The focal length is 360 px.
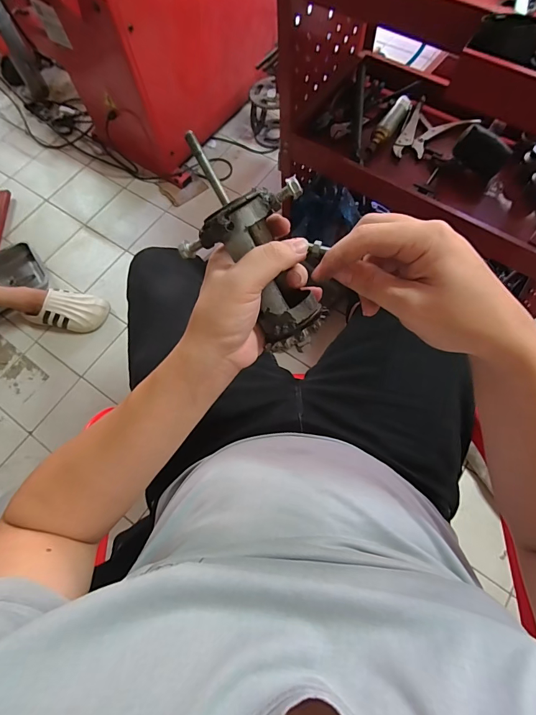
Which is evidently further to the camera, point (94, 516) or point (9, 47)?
point (9, 47)

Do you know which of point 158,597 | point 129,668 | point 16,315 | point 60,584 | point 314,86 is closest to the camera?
point 129,668

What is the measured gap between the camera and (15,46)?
123.7 centimetres

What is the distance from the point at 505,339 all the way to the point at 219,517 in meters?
0.251

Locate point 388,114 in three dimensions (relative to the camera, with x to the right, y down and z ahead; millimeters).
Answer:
(265, -536, 801)

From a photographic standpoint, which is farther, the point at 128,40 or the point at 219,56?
the point at 219,56

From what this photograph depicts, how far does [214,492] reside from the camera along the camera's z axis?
13.17 inches

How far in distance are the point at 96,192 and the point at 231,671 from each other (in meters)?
1.424

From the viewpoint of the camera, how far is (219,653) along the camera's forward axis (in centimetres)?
17.5

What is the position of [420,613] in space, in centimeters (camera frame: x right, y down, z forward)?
(7.9, 13.3, 18.9)

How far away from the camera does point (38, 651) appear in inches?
7.04

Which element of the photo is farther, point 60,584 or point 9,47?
point 9,47

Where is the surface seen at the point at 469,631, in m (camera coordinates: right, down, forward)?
(0.102, 0.139, 0.184)

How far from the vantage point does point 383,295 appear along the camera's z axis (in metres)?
0.231

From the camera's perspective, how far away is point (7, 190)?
1.242 m

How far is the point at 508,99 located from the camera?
30.56 inches

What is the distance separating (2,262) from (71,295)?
33.0cm

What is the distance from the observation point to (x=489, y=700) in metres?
0.158

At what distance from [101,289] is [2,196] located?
513mm

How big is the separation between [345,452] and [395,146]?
2.408 ft

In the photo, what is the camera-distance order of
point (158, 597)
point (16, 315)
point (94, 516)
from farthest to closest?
point (16, 315) → point (94, 516) → point (158, 597)

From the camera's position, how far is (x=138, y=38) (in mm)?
892

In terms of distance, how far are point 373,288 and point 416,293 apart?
29mm
